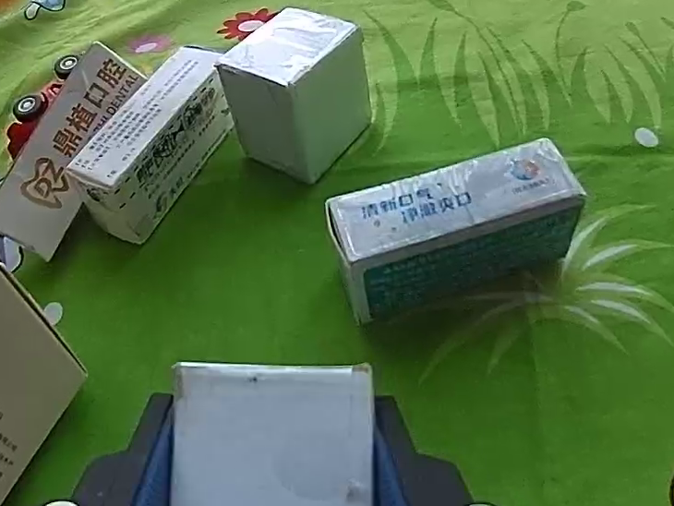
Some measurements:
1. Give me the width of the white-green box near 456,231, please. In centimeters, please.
3 centimeters
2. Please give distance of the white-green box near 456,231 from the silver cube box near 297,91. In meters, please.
0.07 meters
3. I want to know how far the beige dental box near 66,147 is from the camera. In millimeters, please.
194 millimeters
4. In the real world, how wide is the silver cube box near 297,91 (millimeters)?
50 millimeters
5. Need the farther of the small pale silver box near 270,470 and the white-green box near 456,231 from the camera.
the white-green box
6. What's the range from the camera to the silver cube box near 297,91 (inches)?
7 inches
